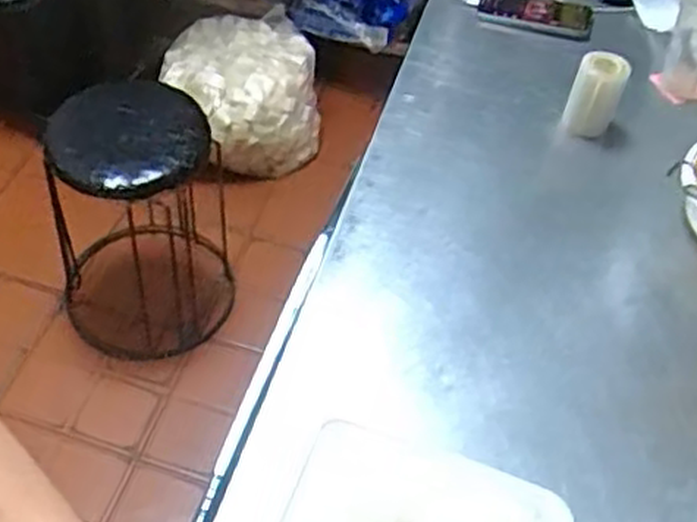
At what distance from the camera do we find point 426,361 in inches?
29.93

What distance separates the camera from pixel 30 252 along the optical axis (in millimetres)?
2253

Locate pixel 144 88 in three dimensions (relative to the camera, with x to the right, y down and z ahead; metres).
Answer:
(-0.367, -0.311, 1.492)

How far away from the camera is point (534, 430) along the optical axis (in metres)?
0.72

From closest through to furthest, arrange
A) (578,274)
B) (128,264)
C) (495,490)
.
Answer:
(495,490) < (578,274) < (128,264)

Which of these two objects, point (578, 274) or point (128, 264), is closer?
point (578, 274)

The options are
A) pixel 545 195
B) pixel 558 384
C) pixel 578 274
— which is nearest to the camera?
pixel 558 384

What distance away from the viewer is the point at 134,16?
190.4 cm

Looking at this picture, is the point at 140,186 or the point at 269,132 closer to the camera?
the point at 140,186

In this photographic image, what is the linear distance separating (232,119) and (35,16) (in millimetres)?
471

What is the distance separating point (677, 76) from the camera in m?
1.08

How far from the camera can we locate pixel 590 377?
30.03 inches

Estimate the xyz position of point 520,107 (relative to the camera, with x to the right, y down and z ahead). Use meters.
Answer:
(0.204, -0.183, 1.025)

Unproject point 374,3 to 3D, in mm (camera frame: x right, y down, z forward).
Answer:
(60, -592, 1943)

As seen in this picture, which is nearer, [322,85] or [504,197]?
[504,197]

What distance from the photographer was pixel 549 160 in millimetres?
974

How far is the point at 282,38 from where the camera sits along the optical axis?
1.92 meters

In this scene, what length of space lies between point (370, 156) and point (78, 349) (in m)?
0.97

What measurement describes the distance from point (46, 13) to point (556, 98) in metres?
1.18

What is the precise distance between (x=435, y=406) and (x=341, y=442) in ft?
0.70

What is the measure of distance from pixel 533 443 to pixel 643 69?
56.8 centimetres

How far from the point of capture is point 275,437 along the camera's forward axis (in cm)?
75.8

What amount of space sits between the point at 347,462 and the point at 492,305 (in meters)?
0.32
